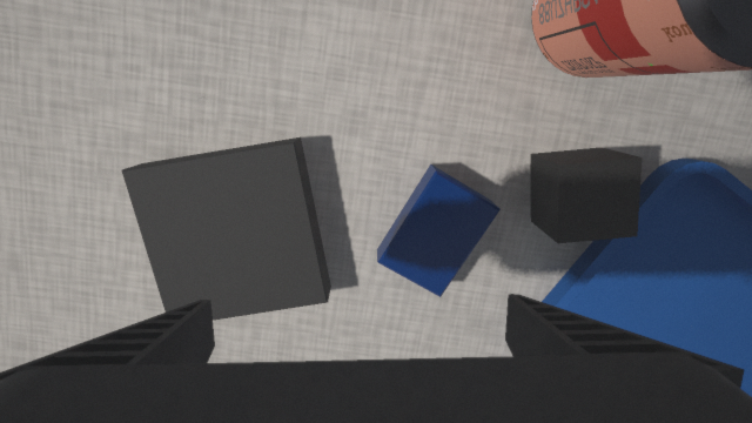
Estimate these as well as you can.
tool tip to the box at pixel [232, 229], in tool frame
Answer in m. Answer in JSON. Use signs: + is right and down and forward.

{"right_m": -0.067, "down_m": -0.009, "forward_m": 0.087}

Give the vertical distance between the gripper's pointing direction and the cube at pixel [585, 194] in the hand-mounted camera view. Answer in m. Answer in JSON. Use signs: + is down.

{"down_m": -0.031}

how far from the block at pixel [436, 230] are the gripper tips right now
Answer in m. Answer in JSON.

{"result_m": 0.094}

